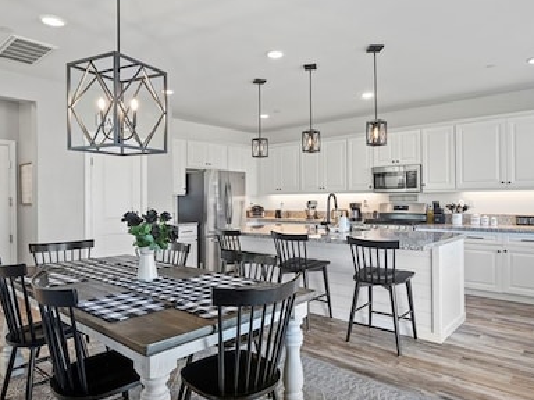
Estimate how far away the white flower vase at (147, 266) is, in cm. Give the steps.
Edge pixels: (147, 246), (147, 281)
Actual size: about 21.9 cm
Size in pixels = 281 - 246 = 35 px
Focal length: about 400 px
Distance = focal length * actual size / size in pixels = 400 * 21.9 / 35 = 250.3 cm
